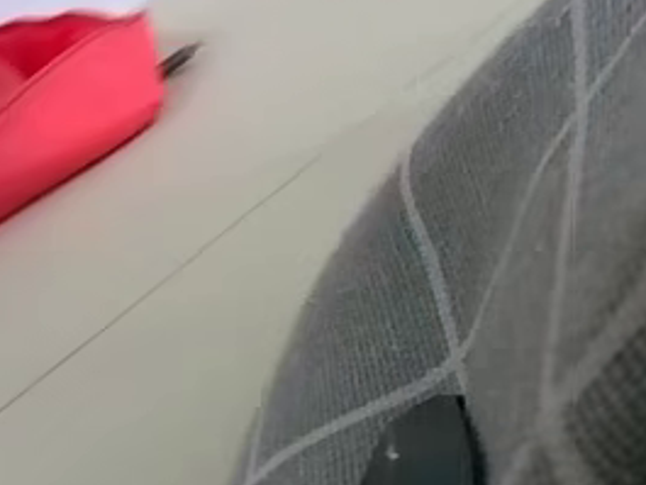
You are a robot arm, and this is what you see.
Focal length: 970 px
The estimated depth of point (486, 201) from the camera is 0.111m.
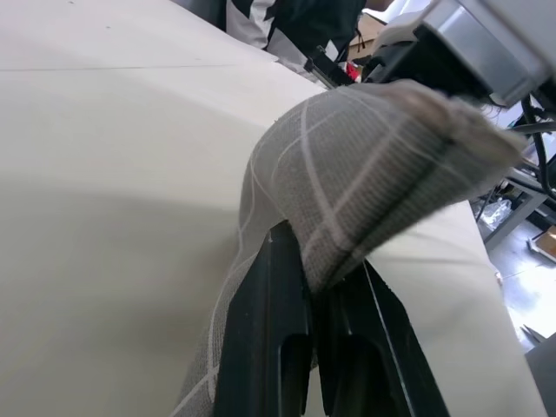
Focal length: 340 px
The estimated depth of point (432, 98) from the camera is 0.067m.
